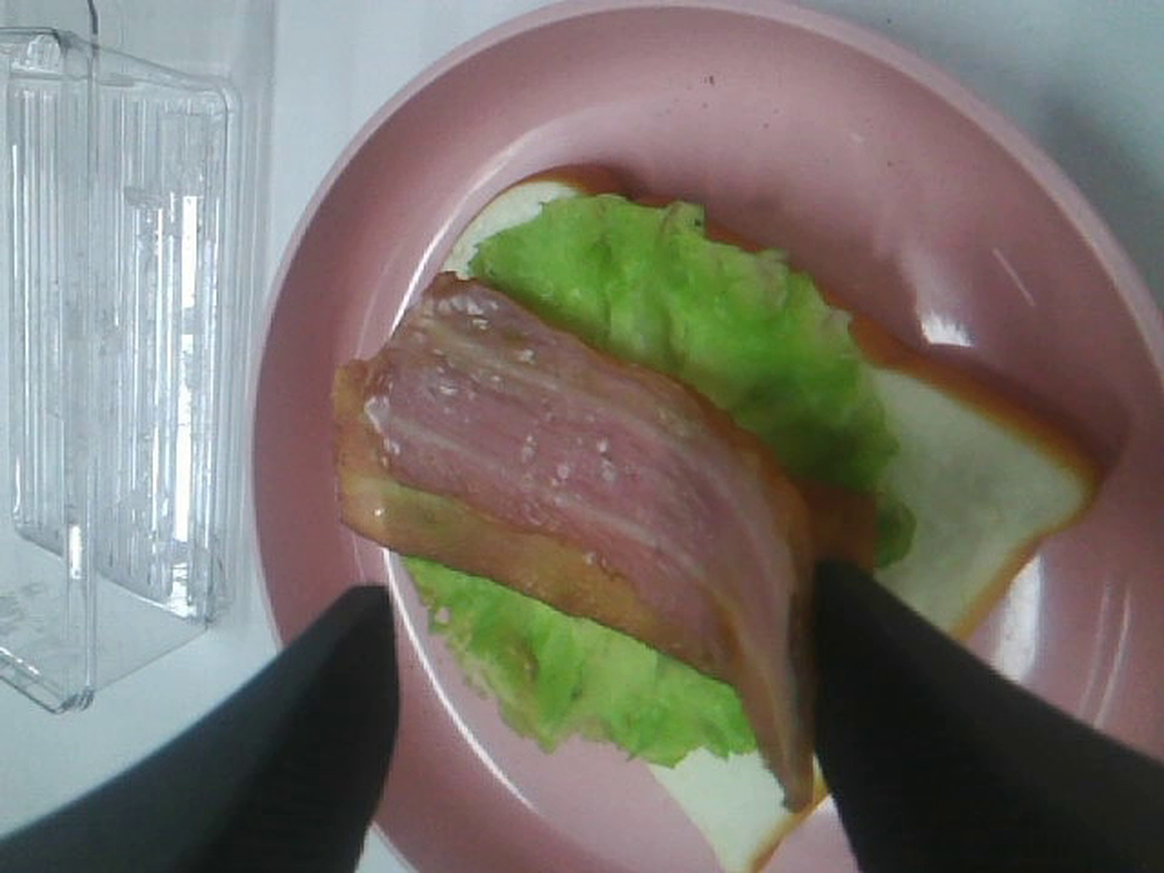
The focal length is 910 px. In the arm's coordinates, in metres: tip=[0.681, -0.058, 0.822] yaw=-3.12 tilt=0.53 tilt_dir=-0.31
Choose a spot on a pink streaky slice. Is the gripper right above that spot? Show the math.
Pink streaky slice: at (584, 482)
Where the gripper would land: (765, 481)
Gap right in the picture: about -0.028 m
Gap up in the picture: about 0.004 m
Picture right, in the arm's axes = (cos(yaw), sin(yaw)) = (cos(-3.12), sin(-3.12)) = (-1.000, -0.022)
Picture up, in the arm's axes = (-sin(yaw), cos(yaw)) = (0.022, -1.000)
Move = gap right * picture right + gap up * picture up = -0.028 * (-1.000, -0.022) + 0.004 * (0.022, -1.000) = (0.028, -0.003) m
New position = tip + move = (0.681, -0.058) + (0.028, -0.003) = (0.709, -0.061) m
Length of the move = sqrt(0.028^2 + (-0.003)^2) = 0.028 m
Lined up (within 0.02 m)? 0.028 >= 0.02, so no
